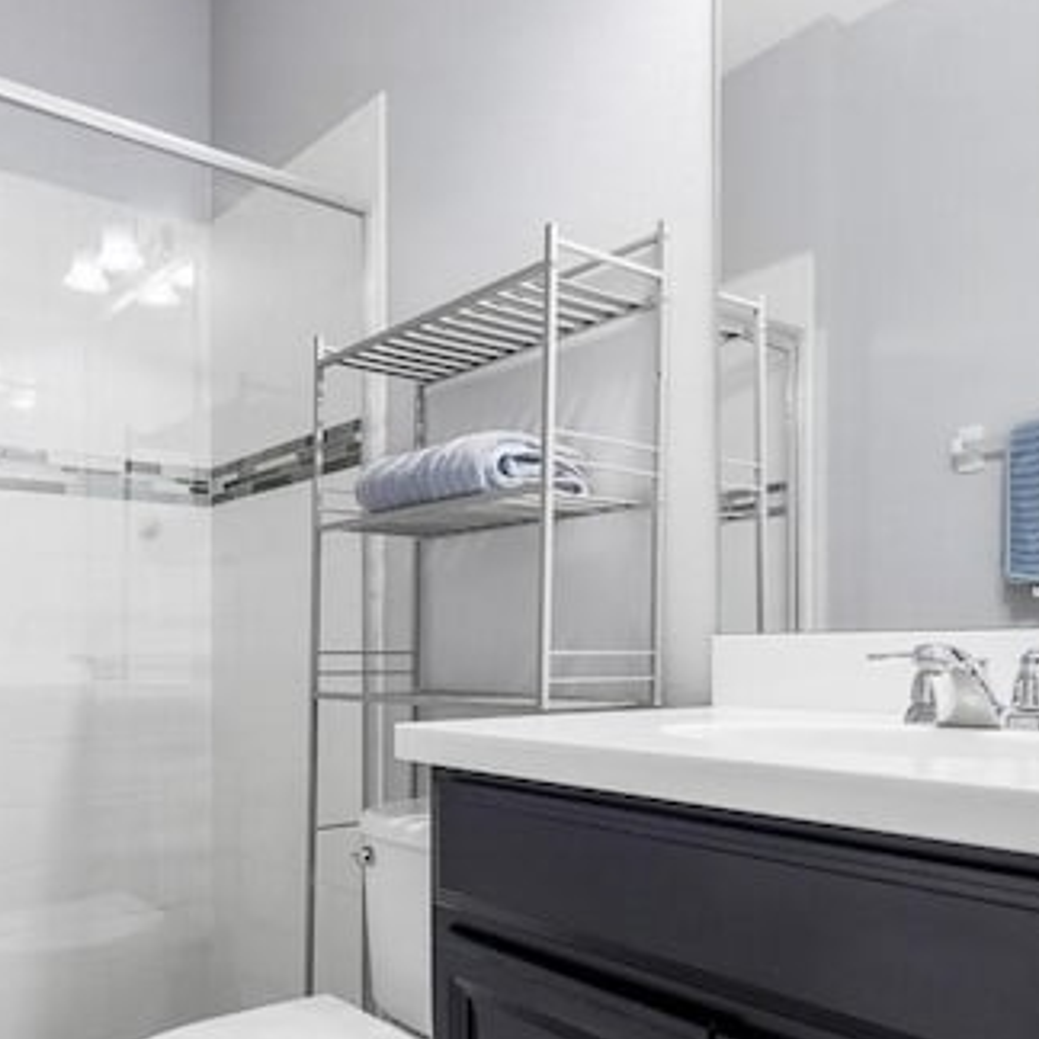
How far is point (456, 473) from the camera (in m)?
1.47
